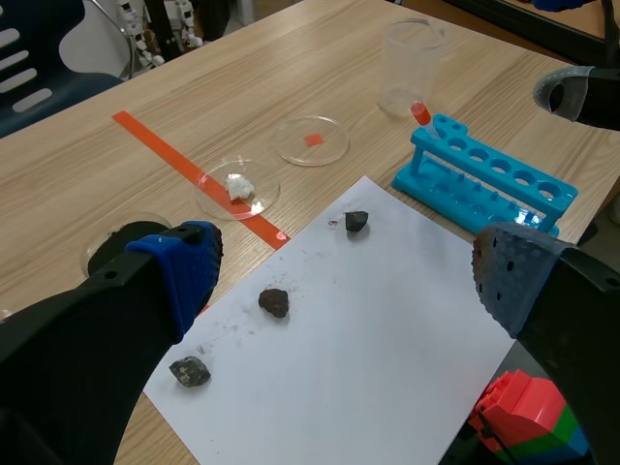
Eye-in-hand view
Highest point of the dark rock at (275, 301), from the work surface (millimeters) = 18
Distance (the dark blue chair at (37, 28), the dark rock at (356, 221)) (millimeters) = 1044
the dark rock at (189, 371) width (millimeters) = 21
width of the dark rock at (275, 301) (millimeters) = 25
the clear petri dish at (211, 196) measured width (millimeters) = 93
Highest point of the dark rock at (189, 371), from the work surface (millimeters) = 25
